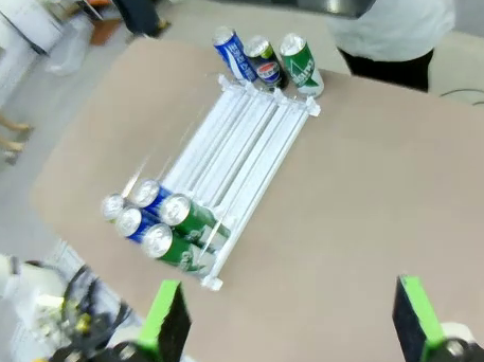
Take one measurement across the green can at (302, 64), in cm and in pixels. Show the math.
Physical span ≈ 4.9 cm
Edge pixels: (289, 71), (314, 60)
Span in the image = √((314 - 289)² + (71 - 60)²) = 27 px
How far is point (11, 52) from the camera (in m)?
3.259
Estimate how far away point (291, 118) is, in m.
0.720
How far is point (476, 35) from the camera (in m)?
1.784
